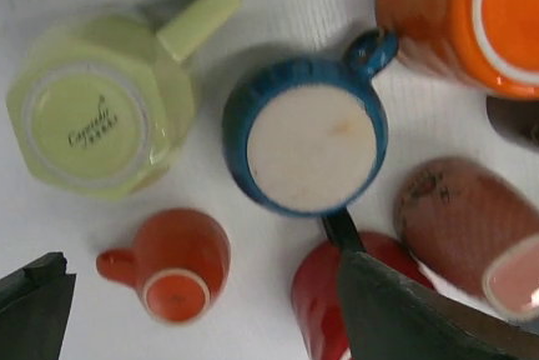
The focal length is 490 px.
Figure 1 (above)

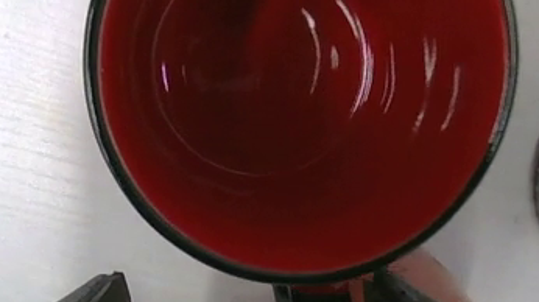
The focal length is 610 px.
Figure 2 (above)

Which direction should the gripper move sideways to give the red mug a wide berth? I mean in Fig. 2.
left
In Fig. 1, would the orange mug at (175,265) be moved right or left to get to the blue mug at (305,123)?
right
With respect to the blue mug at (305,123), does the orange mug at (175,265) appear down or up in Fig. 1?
down
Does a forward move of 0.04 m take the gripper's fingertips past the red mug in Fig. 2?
no
